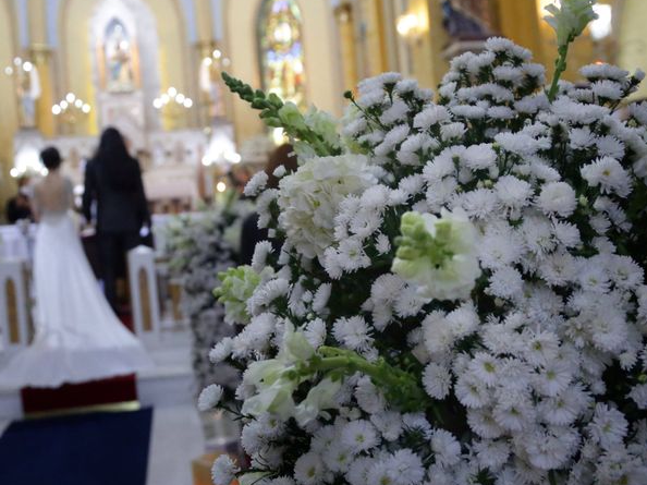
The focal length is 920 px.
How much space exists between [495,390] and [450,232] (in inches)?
7.9

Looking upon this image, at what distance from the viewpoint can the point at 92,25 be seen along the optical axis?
1959 cm

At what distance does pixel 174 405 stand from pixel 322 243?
5944mm

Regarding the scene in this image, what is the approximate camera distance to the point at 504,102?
1245 millimetres

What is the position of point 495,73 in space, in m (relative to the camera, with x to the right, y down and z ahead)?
(0.23, -0.23, 1.25)

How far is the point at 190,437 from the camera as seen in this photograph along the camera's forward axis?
5.72m

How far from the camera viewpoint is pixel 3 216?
18185 millimetres

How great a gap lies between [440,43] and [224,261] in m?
5.37

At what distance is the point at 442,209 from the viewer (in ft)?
2.80

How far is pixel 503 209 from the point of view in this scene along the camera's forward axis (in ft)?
3.36

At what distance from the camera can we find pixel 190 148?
1807 cm

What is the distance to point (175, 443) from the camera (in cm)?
560

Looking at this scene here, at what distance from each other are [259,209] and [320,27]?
1906 centimetres

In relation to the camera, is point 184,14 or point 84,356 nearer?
point 84,356

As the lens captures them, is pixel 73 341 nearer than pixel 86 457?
No

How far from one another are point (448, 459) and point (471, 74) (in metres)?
0.60

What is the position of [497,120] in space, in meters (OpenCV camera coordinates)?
(0.23, -0.16, 1.21)

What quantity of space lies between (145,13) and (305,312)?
19679 mm

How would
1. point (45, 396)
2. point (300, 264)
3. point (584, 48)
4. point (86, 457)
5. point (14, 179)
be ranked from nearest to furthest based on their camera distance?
point (300, 264)
point (86, 457)
point (45, 396)
point (584, 48)
point (14, 179)

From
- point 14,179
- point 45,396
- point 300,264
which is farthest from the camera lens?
point 14,179

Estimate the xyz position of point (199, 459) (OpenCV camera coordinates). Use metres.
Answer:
(-0.49, 0.86, 3.63)

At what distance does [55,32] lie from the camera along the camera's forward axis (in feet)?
62.5

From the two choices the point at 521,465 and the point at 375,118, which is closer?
the point at 521,465
